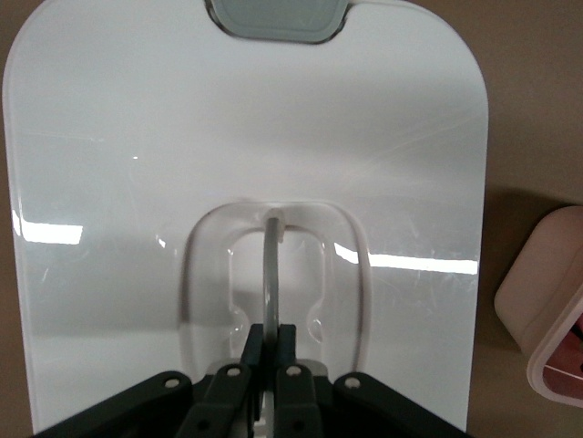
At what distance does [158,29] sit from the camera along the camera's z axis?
0.511 feet

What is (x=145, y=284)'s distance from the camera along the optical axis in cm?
17.0

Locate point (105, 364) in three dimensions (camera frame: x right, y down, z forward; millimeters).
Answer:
(-93, 70, 173)

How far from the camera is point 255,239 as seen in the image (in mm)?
176

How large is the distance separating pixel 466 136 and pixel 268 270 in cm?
12.3

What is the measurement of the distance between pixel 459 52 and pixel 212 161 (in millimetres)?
134

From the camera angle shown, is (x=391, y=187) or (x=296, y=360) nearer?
(x=296, y=360)

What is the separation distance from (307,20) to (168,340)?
0.548ft

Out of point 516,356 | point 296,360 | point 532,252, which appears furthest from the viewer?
point 516,356

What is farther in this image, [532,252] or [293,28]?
[532,252]

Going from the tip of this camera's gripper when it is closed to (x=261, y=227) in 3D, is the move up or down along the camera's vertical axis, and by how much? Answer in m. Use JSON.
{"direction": "up", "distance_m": 0.060}

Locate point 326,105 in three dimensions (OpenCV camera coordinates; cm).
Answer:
(1.6, -5.7, 17.2)

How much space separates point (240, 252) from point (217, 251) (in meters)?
0.012

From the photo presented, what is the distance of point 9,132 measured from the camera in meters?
0.151

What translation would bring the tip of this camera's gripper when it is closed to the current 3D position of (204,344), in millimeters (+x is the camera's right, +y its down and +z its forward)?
(-36, 0, 17)

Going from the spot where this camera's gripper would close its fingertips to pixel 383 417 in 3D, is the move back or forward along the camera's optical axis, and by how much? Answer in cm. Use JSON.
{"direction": "back", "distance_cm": 7.0}

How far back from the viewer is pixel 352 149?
17.6 cm

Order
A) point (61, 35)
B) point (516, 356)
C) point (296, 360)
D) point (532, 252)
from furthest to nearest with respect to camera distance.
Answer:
point (516, 356), point (532, 252), point (61, 35), point (296, 360)

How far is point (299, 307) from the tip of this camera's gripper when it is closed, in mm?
31

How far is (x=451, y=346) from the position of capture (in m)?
0.198

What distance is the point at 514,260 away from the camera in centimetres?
50.6

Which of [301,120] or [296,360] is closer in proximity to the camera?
[296,360]

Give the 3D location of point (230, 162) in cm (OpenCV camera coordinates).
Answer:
(-3.0, -2.9, 16.9)

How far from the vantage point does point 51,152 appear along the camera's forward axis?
156 mm

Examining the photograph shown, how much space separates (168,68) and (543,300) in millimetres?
476

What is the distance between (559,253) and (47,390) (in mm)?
510

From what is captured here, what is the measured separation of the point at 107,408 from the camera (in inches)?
3.87
